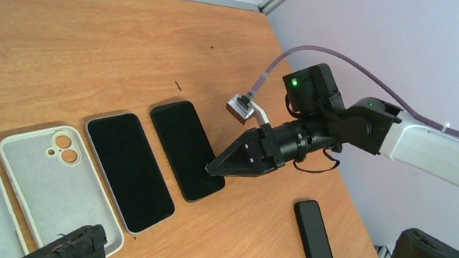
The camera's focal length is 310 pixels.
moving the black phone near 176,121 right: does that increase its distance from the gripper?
no
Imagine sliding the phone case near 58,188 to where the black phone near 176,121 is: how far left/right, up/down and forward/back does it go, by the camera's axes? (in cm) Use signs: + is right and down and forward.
9.2, -7.6, 13.8
